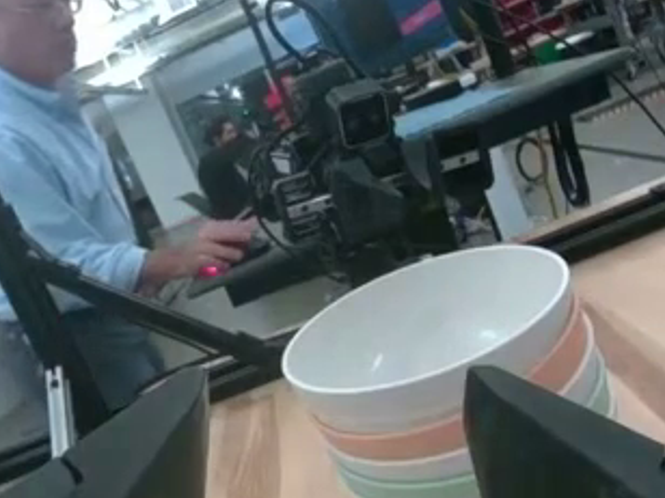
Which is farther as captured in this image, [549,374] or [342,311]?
[342,311]

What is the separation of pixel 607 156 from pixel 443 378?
4999mm

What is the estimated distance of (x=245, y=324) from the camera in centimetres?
100.9

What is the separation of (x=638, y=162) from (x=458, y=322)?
4.43 meters

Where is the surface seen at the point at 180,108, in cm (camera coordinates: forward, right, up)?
(485.4, -106.7, 97.5)

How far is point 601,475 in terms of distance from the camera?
7.3 centimetres

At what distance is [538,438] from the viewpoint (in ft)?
0.28

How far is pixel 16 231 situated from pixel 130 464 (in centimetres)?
72.5

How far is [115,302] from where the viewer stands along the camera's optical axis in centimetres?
77.1

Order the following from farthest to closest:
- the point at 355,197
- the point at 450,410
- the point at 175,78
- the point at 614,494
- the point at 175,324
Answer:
the point at 175,78 > the point at 175,324 > the point at 355,197 > the point at 450,410 > the point at 614,494

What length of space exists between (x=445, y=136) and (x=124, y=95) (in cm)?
454.4

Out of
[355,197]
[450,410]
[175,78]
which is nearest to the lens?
[450,410]

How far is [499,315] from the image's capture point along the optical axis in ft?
1.31

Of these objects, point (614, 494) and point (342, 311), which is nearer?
point (614, 494)

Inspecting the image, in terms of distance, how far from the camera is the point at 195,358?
0.87 metres

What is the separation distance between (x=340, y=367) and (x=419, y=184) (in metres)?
0.22

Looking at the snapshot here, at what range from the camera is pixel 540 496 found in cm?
8.5

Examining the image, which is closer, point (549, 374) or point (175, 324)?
point (549, 374)

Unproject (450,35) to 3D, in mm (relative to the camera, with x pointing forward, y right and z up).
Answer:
(1030, 165, 304)

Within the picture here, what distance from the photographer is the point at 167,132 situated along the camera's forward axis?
15.926 ft

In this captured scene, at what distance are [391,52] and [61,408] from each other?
79.0 centimetres

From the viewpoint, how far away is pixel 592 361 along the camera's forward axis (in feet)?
1.10

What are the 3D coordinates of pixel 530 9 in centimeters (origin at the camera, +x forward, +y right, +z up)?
(479.1, 128.3, 157.1)
